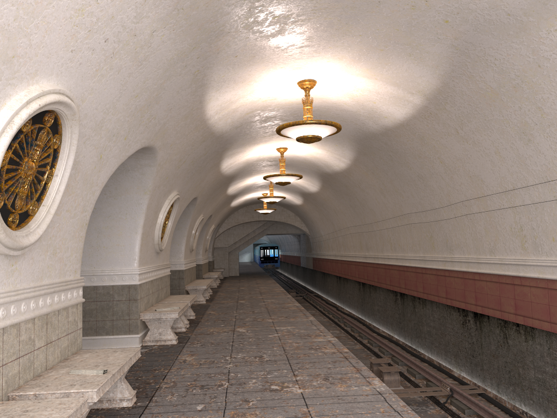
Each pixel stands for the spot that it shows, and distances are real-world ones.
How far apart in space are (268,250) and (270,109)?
41.4 meters

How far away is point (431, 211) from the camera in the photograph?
31.6 ft

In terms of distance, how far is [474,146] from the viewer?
700 centimetres

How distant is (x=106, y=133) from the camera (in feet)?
15.3

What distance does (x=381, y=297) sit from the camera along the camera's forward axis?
14.2 m

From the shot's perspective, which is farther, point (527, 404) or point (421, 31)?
point (527, 404)

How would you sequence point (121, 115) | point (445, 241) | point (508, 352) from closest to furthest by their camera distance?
point (121, 115) < point (508, 352) < point (445, 241)

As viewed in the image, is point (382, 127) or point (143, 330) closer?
point (143, 330)

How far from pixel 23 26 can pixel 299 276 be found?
32.8m

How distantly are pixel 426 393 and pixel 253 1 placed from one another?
6454 millimetres

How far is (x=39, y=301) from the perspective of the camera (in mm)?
3944

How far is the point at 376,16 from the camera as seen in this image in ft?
17.4

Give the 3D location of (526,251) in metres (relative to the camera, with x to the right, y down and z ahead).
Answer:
(3.42, 0.58, 6.67)

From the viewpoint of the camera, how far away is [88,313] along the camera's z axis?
7546 mm

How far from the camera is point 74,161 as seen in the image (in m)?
4.23

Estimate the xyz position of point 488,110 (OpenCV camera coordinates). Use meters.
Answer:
(2.67, -1.25, 6.13)

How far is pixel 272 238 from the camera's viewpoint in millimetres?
56389

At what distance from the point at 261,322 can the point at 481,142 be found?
5.41 metres

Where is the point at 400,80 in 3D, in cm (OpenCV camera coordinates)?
(171, -180, 677)

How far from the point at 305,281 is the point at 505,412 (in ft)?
80.1

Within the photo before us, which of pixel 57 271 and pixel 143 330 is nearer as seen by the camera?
pixel 57 271

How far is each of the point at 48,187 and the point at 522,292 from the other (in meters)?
6.20

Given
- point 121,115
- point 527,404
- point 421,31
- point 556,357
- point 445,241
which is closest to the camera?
point 121,115
